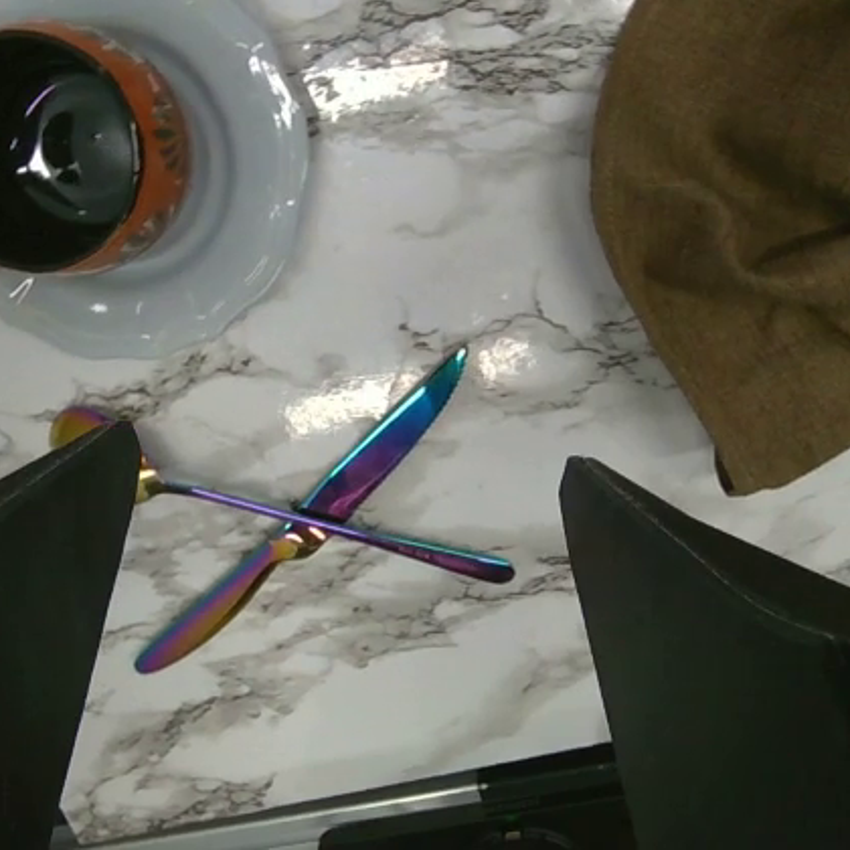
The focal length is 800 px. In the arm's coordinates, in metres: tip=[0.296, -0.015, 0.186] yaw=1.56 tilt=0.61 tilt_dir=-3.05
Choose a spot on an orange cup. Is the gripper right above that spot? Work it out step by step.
Orange cup: pixel (45, 154)
Going straight down, the gripper lands at: (386, 308)
Error right in the image ≈ -0.121 m
Error up in the image ≈ 0.060 m
Image right, in the arm's axes = (cos(yaw), sin(yaw)) = (cos(1.56), sin(1.56)) = (0.011, 1.000)
Image up, in the arm's axes = (-sin(yaw), cos(yaw)) = (-1.000, 0.011)
Move = error right × image right + error up × image up = -0.121 × (0.011, 1.000) + 0.060 × (-1.000, 0.011) = (-0.061, -0.120) m
New position = tip + move = (0.296, -0.015) + (-0.061, -0.120) = (0.235, -0.135) m
Distance to move = √((-0.061)² + (-0.120)²) = 0.135 m
Lined up (within 0.02 m)? 0.135 ≥ 0.02, so no
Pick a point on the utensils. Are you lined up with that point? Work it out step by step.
Utensils: pixel (322, 523)
Going straight down, the gripper lands at: (386, 308)
Error right in the image ≈ -0.027 m
Error up in the image ≈ -0.093 m
Image right, in the arm's axes = (cos(yaw), sin(yaw)) = (cos(1.56), sin(1.56)) = (0.011, 1.000)
Image up, in the arm's axes = (-sin(yaw), cos(yaw)) = (-1.000, 0.011)
Move = error right × image right + error up × image up = -0.027 × (0.011, 1.000) + (-0.093) × (-1.000, 0.011) = (0.093, -0.028) m
New position = tip + move = (0.296, -0.015) + (0.093, -0.028) = (0.389, -0.043) m
Distance to move = √(0.093² + (-0.028)²) = 0.097 m
Lined up (within 0.02 m)? 0.097 ≥ 0.02, so no
